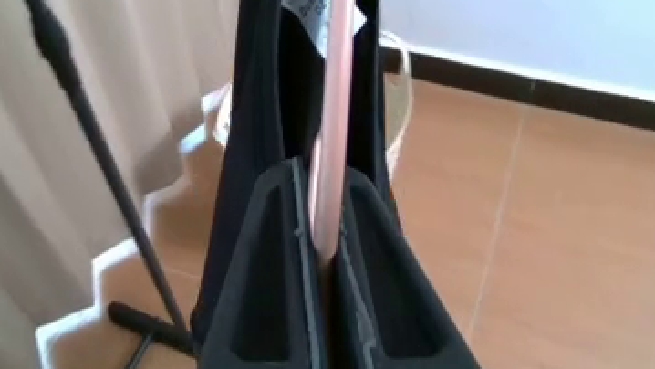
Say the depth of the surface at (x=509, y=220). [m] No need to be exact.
1.46
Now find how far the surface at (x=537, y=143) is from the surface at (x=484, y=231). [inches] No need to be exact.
13
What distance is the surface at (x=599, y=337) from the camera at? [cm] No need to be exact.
127
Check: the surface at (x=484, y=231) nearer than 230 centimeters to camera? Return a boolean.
True
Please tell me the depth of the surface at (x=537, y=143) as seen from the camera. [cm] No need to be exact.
161
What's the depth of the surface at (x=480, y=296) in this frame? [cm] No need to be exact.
133
